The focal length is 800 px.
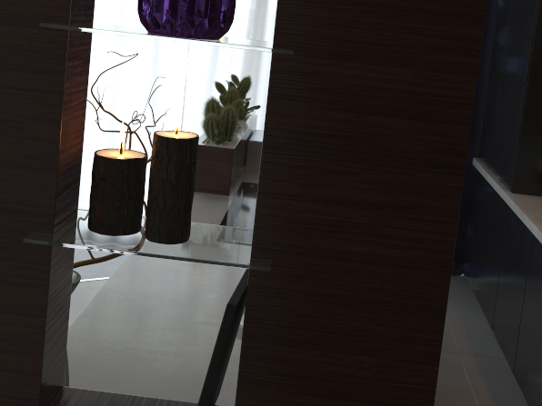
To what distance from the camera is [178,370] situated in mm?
1886

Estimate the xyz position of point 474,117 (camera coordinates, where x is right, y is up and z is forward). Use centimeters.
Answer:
(127, 53, 497)

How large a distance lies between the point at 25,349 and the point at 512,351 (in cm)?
304

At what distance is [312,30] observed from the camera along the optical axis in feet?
3.42

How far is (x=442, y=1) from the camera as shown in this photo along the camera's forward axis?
1020 mm

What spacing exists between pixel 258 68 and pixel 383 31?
4084 millimetres

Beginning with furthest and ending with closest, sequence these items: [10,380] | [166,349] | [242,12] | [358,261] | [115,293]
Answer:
[242,12] > [115,293] > [166,349] > [10,380] > [358,261]

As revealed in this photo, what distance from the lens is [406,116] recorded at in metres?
1.06

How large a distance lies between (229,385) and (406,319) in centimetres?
80

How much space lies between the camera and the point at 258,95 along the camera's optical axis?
5.11 metres

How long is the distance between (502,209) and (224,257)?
3347 mm

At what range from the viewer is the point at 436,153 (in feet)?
3.51

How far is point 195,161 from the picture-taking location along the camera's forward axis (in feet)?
3.73

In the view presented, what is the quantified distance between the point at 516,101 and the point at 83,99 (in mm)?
3321

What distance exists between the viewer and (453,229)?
1.09 metres

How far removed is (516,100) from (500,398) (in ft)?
4.82

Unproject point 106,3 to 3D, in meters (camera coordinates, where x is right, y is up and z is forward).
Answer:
(-1.05, 1.27, 5.02)

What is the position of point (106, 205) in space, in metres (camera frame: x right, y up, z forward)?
(-0.23, 0.00, 1.15)

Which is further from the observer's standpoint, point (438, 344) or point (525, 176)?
point (525, 176)

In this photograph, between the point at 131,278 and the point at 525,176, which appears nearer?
the point at 131,278

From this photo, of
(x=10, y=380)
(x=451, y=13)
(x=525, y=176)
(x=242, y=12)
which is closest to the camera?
(x=451, y=13)

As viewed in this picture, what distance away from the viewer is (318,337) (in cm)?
115

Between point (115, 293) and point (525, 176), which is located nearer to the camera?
point (115, 293)
